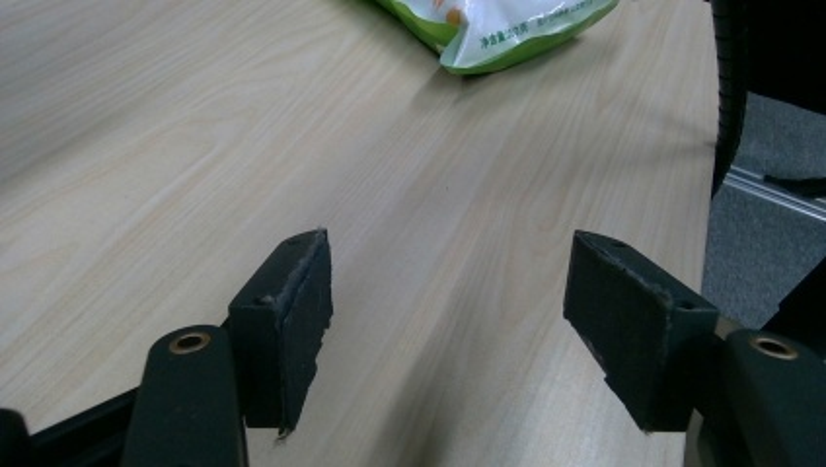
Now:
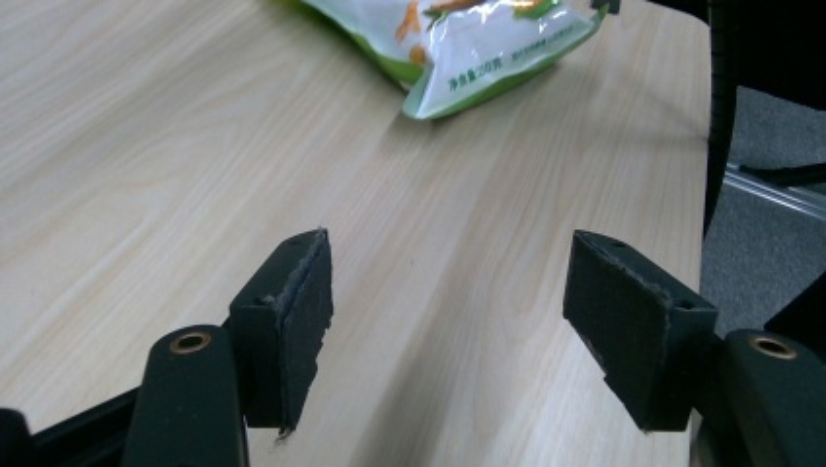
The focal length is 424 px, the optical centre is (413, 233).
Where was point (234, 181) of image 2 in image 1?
[291, 121]
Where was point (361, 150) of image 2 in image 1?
[401, 101]
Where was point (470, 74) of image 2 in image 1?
[499, 36]
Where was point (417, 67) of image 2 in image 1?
[453, 27]
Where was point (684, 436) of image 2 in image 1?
hidden
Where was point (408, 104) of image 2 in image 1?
[443, 58]
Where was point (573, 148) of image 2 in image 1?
[592, 107]
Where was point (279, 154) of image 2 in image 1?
[329, 102]
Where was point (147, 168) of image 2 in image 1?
[216, 108]
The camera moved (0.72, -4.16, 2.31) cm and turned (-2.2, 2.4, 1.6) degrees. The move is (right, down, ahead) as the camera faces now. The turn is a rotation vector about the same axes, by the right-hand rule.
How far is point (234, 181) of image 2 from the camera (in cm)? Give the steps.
Same point in image 1: (291, 121)
Lens distortion: small
Without the rotation = (291, 121) rotated by (2.2, -2.4, -1.6) degrees = (267, 106)
Shift in y = 106 − 181 = -75 px
Pixels from centre = 106 − 233 = -127 px
Depth = (focal length × move down − pixels from centre × move ahead) / shift = (424 × (-4.16) − (-127) × 2.31) / (-75) = (-1763.84 − (-293.37)) / (-75) = -1470.47 / (-75) = 19.6 cm
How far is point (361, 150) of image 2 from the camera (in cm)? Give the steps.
Same point in image 1: (401, 101)
Lens distortion: small
Without the rotation = (401, 101) rotated by (2.2, -2.4, -1.6) degrees = (379, 83)
Shift in y = 83 − 150 = -67 px
Pixels from centre = 83 − 233 = -150 px
Depth = (focal length × move down − pixels from centre × move ahead) / shift = (424 × (-4.16) − (-150) × 2.31) / (-67) = (-1763.84 − (-346.5)) / (-67) = -1417.34 / (-67) = 21.2 cm
